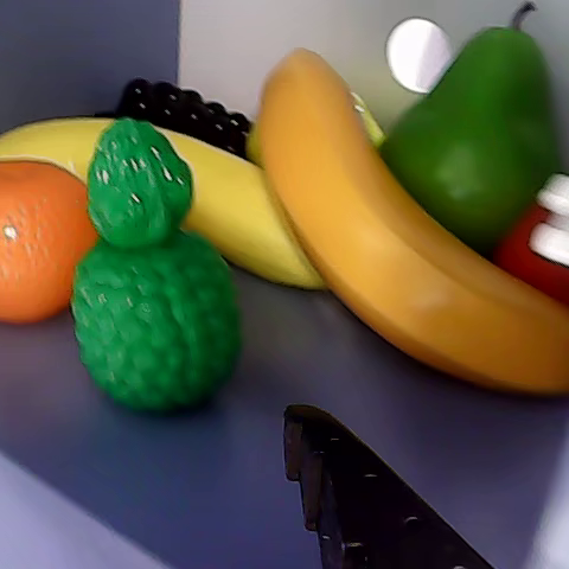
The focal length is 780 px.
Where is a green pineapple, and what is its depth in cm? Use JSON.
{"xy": [151, 286], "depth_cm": 17.9}
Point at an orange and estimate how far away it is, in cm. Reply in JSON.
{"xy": [12, 237], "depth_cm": 22.0}
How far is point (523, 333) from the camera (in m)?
0.198
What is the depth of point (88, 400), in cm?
20.3
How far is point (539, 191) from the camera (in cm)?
25.2
